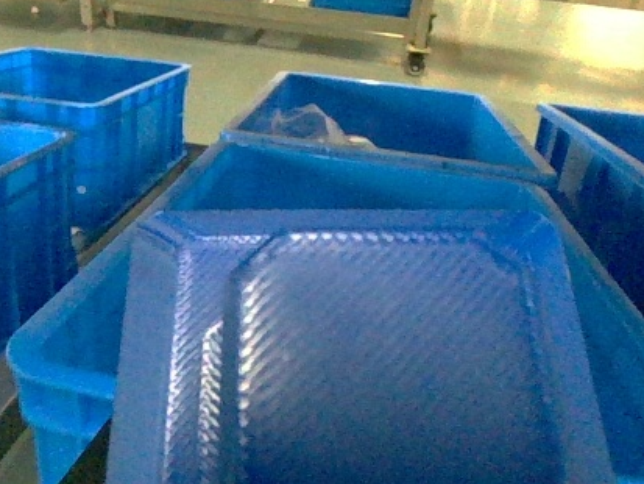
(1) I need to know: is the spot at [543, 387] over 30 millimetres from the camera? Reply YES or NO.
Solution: YES
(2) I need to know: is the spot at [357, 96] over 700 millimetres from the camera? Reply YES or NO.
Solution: YES
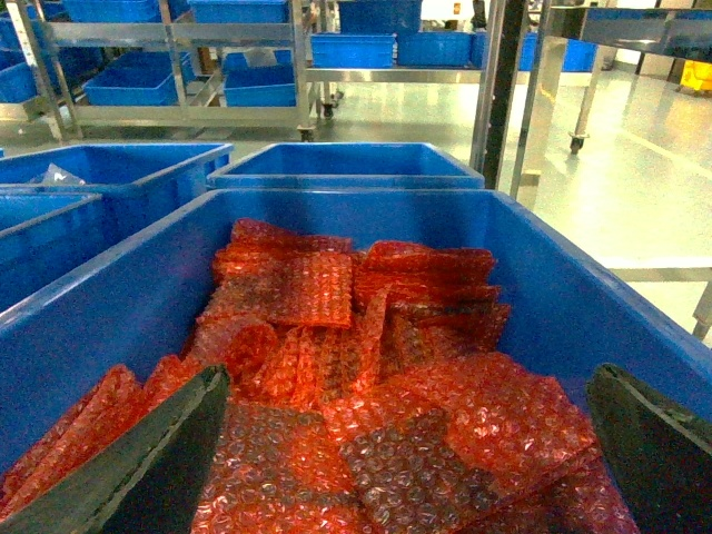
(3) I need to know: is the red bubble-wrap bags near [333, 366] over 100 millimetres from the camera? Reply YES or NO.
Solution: YES
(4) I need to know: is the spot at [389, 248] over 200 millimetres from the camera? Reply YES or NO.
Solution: YES
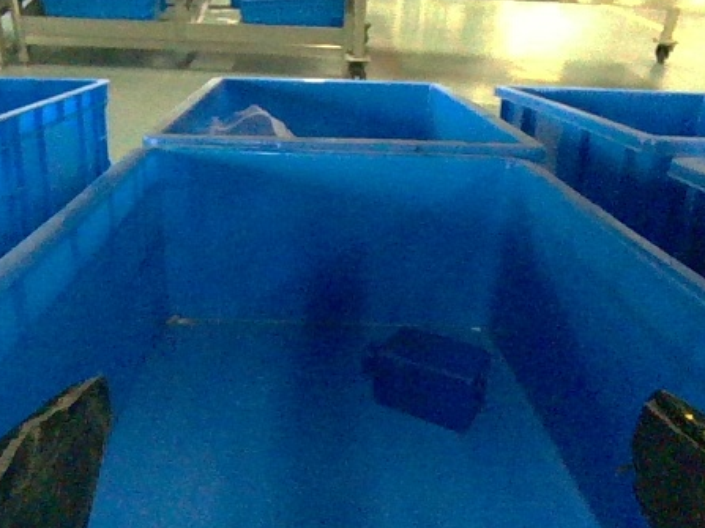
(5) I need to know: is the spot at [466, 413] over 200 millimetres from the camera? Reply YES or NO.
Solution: YES
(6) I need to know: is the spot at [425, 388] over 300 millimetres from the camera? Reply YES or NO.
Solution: YES
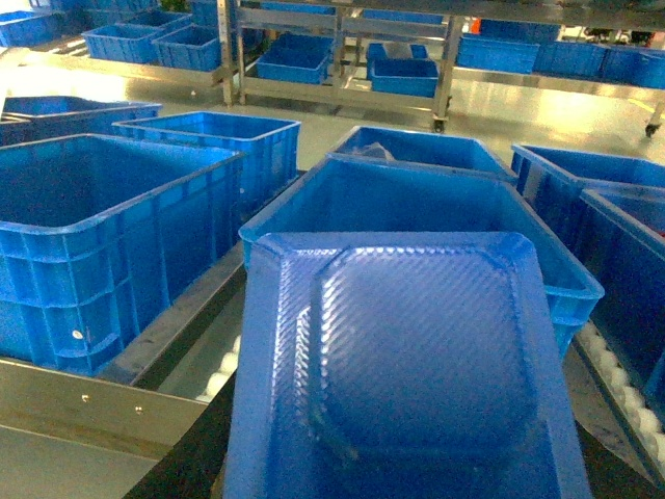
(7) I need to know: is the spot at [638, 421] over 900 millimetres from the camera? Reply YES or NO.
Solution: NO
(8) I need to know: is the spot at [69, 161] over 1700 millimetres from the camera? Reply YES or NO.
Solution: NO
